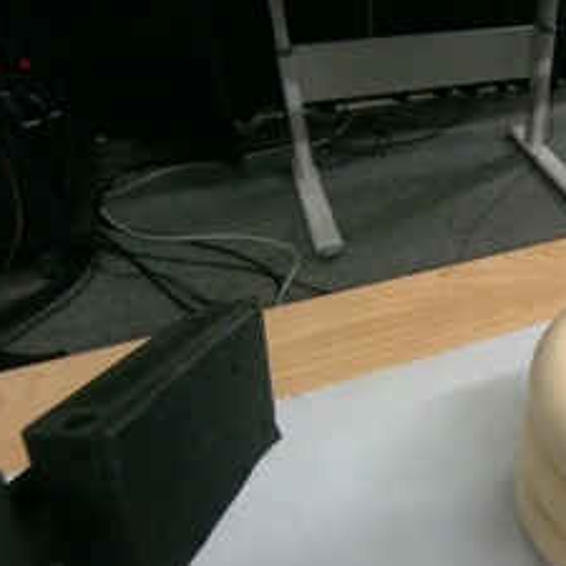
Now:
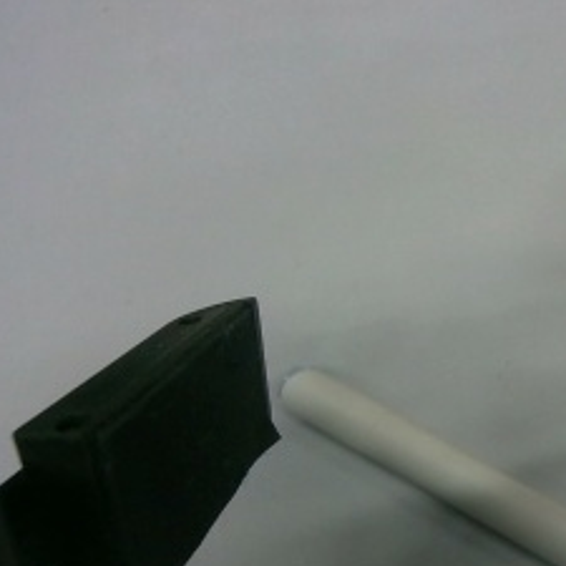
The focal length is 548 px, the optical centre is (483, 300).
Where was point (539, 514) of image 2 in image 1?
out of view
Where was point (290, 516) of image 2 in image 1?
out of view
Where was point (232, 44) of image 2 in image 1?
[325, 529]
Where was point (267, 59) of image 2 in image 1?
[362, 545]
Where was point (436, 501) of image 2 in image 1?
out of view
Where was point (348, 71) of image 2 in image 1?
[439, 553]
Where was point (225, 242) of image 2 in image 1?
out of view
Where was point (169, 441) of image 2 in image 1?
on the gripper
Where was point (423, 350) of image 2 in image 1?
out of view
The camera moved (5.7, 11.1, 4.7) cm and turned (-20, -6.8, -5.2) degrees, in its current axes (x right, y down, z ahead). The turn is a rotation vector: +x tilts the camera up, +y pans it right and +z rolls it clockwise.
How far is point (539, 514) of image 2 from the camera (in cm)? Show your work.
Same point in image 1: out of view, so can't triangulate
Depth by eye ≈ 13.6 cm
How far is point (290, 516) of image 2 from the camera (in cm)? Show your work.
Same point in image 1: out of view, so can't triangulate
Depth by eye ≈ 13.7 cm
